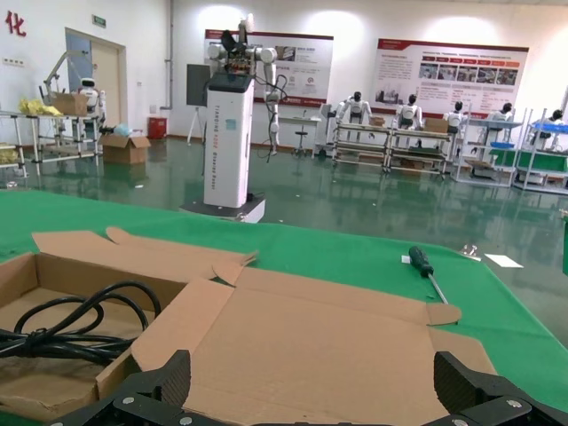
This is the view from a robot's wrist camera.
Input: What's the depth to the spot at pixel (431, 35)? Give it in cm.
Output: roughly 584.2 centimeters
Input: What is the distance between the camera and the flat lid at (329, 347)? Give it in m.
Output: roughly 0.375 meters
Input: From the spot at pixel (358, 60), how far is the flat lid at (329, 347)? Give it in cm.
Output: roughly 660.9 centimeters
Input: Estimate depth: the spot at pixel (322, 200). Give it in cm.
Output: roughly 411.9 centimeters
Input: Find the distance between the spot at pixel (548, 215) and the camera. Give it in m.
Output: roughly 4.264 meters
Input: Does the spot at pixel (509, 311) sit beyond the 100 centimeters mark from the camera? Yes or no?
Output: no
